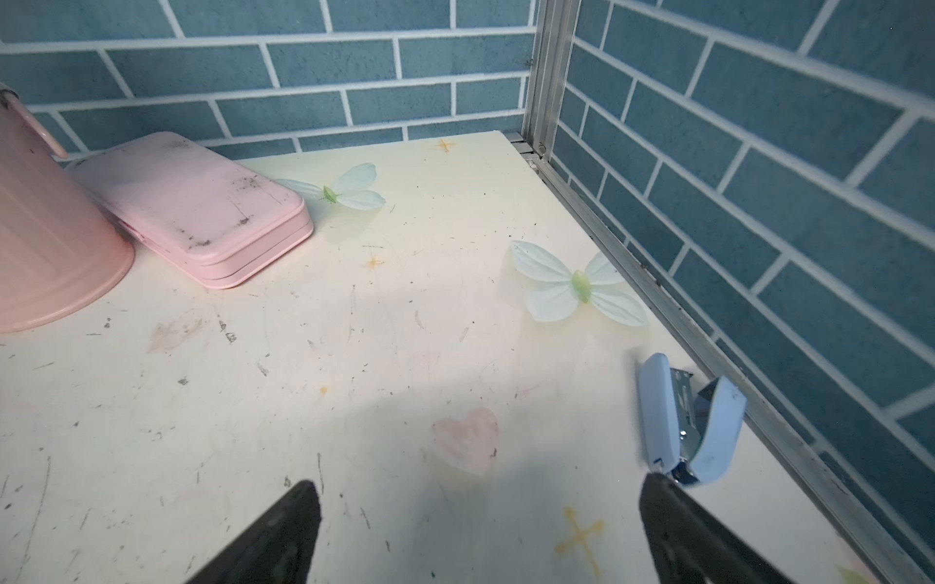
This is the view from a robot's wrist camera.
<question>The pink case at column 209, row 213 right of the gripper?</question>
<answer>nope</answer>
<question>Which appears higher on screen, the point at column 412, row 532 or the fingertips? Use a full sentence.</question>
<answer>In the shot, the fingertips appear higher than the point at column 412, row 532.</answer>
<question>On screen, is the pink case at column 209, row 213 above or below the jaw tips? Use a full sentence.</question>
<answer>In the image, the pink case at column 209, row 213 is above the jaw tips.</answer>
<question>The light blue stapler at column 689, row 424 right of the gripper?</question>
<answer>yep</answer>
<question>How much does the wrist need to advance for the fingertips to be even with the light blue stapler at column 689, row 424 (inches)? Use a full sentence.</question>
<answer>Projected onto the approach axis, the distance from the fingertips to the light blue stapler at column 689, row 424 comes to 2.3 inches.</answer>
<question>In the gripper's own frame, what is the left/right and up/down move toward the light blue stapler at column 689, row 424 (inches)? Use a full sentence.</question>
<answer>Aligning the claw with the light blue stapler at column 689, row 424 in the gripper's frame takes 4.3 inches right and 1.4 inches down.</answer>
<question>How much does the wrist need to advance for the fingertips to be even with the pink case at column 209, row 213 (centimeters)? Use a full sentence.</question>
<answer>The fingertips would draw even with the pink case at column 209, row 213 after a forward move of 17.9 centimeters.</answer>
